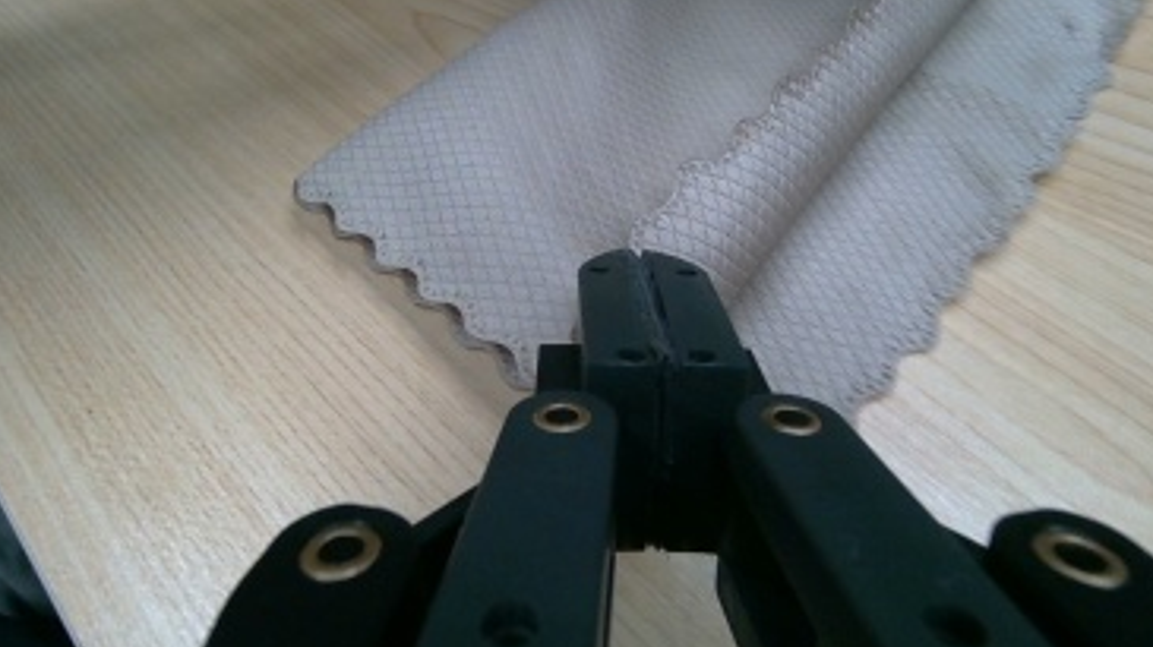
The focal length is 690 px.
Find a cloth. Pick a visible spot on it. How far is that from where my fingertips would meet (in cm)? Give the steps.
Where the fingertips would meet: at (634, 326), depth ≈ 11.2 cm
Cloth: at (895, 96), depth ≈ 16.7 cm
Ahead = object depth − fingertip depth = 16.7 − 11.2 = 5.5 cm
Right of the fingertips ≈ 6.8 cm
Down from the fingertips ≈ -5.3 cm
Total distance = √(ahead² + right² + down²) = √(5.5² + 6.8² + (-5.3)²) = 10.2 cm
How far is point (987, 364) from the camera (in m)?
0.127
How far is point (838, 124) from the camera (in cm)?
14.7
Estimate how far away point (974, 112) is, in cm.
16.4
